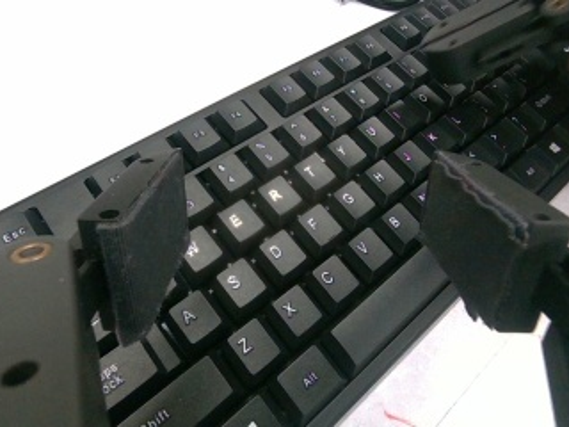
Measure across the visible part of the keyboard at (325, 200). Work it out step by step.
Real span ≈ 13.1 cm
Edge pixels: (264, 79), (402, 352)
Span in pixels = √((402 − 264)² + (352 − 79)²) = 306 px
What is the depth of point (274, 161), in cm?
15.7
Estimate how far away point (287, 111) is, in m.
0.174
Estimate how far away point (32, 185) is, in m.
0.159
